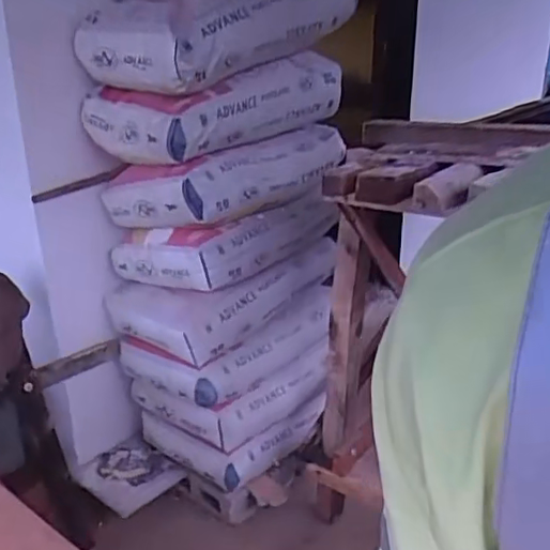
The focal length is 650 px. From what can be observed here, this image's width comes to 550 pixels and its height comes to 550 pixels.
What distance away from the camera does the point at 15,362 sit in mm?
1487

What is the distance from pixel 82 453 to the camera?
179.3 centimetres

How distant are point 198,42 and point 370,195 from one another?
18.40 inches

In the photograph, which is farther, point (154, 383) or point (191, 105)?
point (154, 383)

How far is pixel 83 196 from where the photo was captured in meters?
1.572

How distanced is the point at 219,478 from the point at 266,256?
0.609 metres

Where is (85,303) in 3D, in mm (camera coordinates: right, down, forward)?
(-584, 86, 1937)

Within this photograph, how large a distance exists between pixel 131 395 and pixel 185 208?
0.683 metres

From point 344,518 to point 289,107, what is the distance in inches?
41.12

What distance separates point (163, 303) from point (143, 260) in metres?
0.114

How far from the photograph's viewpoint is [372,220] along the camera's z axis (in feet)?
4.519

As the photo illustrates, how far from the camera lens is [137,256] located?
1.566 metres

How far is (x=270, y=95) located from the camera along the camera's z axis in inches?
56.83

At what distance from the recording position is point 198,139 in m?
1.330

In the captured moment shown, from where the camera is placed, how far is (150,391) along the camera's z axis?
1709mm

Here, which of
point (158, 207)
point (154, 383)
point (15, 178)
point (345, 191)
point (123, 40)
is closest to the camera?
point (345, 191)

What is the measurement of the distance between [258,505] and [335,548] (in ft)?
0.739

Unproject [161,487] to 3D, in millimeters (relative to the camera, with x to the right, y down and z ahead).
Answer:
(-312, 583, 1723)

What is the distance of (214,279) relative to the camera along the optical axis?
4.793 feet

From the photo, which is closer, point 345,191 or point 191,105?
point 345,191

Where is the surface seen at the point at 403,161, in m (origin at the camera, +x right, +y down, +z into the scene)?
(0.227, -0.202, 1.193)

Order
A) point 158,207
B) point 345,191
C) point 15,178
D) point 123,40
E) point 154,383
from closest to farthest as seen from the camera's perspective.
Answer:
point 345,191 < point 123,40 < point 158,207 < point 154,383 < point 15,178

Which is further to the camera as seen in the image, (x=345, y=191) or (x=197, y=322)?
(x=197, y=322)
